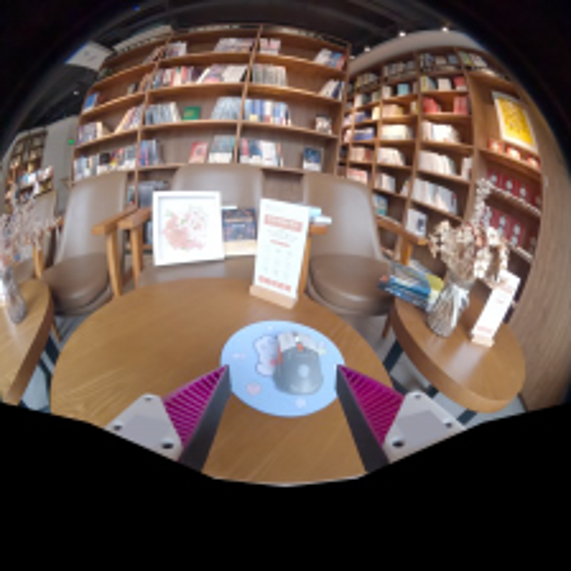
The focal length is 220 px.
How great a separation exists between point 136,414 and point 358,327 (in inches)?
54.85

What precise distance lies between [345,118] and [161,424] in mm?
4348

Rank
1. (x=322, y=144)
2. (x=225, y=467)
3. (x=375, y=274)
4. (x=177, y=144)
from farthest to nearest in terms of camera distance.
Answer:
(x=322, y=144)
(x=177, y=144)
(x=375, y=274)
(x=225, y=467)

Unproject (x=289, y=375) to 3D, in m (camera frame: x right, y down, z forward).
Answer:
(0.005, 0.124, 0.286)

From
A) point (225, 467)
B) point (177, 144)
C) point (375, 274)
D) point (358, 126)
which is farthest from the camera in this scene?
point (358, 126)

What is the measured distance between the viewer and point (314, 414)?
26.5 cm

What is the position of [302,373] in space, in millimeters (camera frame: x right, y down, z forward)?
(22, 120, 285)

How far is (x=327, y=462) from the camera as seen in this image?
0.201 meters

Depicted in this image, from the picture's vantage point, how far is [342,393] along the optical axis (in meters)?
0.124

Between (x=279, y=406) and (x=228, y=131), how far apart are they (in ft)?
6.901

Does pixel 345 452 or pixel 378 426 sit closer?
pixel 378 426

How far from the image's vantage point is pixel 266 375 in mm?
311

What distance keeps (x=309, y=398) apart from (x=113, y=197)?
1.151m

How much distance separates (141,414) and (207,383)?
0.165ft

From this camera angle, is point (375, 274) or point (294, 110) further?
point (294, 110)

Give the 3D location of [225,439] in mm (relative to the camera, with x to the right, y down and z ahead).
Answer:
(-73, 189, 215)

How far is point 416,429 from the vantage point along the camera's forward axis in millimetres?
64

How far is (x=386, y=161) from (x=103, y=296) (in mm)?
3073

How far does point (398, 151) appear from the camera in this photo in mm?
2102

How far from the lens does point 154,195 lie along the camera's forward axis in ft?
2.235

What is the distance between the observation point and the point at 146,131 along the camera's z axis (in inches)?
49.81

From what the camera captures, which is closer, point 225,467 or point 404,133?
point 225,467

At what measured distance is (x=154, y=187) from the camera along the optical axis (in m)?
1.491
